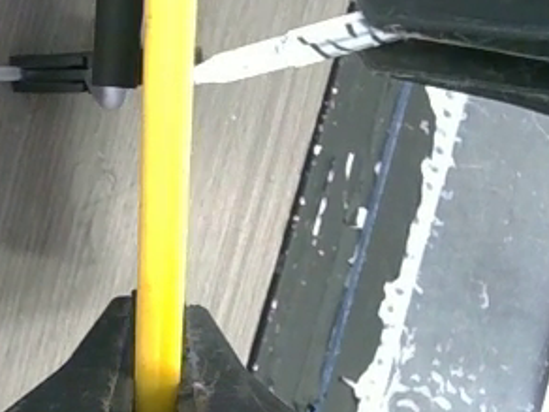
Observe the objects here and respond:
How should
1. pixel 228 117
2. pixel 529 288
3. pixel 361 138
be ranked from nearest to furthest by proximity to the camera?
pixel 228 117
pixel 361 138
pixel 529 288

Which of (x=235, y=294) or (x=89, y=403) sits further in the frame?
(x=235, y=294)

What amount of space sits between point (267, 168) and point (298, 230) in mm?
42

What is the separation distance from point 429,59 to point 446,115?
28.8 cm

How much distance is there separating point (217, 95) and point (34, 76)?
0.319ft

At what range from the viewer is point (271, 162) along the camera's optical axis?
395mm

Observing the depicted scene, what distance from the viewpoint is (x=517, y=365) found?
25.41 inches

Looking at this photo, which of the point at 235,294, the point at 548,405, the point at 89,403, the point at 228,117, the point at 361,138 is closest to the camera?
the point at 89,403

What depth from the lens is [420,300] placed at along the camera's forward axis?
1.700ft

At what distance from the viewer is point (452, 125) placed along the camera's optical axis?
510mm

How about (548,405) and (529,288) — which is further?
(548,405)

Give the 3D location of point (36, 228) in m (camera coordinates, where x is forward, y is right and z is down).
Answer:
(0.298, -0.090, 0.008)

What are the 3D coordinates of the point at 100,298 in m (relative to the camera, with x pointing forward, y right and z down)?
(0.328, -0.072, 0.038)

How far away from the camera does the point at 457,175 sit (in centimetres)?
52.6

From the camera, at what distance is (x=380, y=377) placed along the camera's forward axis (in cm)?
49.8

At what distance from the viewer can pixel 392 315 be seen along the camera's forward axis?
496 millimetres

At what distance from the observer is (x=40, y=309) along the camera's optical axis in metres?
0.305

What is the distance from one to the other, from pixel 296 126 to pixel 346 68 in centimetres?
4.6

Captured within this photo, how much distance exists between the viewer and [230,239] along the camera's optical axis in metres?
0.382

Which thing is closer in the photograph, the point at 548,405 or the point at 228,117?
the point at 228,117

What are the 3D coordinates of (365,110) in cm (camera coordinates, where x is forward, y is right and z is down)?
(44.4, 4.7, -5.1)

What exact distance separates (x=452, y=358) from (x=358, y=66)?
0.757 ft

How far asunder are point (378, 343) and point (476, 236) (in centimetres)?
11.7
